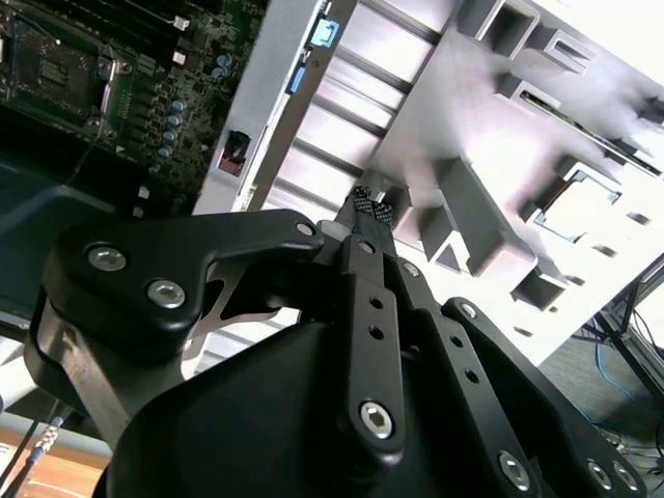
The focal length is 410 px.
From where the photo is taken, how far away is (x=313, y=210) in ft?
1.247

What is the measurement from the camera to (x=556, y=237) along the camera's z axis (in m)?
0.365

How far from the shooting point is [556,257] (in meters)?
0.393

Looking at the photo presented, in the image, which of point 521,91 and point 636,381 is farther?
point 636,381

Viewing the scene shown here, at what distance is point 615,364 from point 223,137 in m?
1.931

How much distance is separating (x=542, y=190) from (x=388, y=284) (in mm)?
295

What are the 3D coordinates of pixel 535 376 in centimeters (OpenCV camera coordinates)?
(4.9, 3.1, 9.8)

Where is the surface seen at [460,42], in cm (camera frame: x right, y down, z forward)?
(9.5, -15.0, 29.8)

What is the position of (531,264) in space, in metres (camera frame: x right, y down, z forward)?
(0.113, 0.010, 0.231)

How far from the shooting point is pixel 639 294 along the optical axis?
1274 mm

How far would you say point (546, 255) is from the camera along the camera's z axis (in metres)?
0.392

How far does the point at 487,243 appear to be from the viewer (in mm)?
240

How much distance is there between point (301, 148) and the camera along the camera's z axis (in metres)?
0.350

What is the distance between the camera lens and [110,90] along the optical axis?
30.6cm

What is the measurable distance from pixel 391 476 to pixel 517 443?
0.024 metres

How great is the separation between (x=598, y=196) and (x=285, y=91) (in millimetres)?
291

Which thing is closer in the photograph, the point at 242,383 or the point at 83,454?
the point at 242,383

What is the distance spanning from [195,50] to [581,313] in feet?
1.456

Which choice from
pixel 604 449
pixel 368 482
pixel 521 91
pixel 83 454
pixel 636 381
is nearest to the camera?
pixel 368 482

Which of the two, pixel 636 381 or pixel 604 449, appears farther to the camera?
pixel 636 381

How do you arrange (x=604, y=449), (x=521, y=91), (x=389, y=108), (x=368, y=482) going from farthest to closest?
(x=389, y=108) → (x=521, y=91) → (x=604, y=449) → (x=368, y=482)

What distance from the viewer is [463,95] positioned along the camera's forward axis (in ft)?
1.043

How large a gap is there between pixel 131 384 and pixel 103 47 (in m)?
0.308
